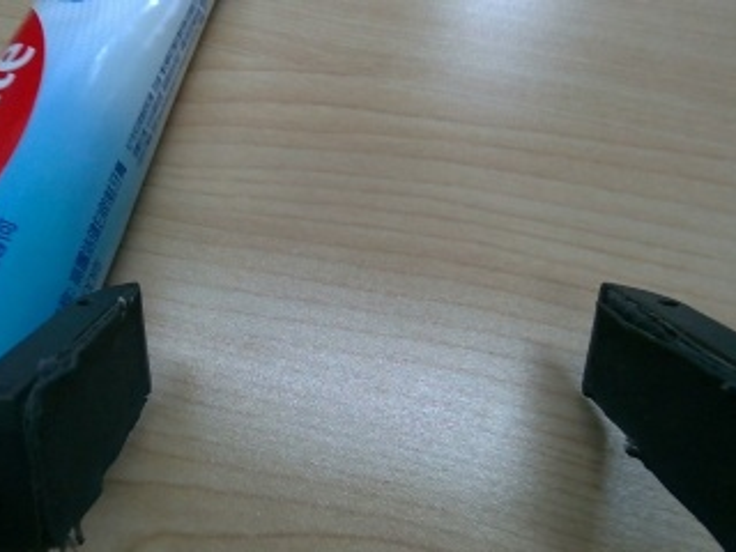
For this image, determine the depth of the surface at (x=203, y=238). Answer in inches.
4.8 in
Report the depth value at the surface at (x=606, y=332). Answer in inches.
3.4 in
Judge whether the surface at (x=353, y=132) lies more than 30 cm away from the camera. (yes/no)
no
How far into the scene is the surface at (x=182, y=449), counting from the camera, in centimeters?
9.9 cm
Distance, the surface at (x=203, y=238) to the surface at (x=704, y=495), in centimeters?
10.7 cm
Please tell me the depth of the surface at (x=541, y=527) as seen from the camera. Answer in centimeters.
9.8 cm
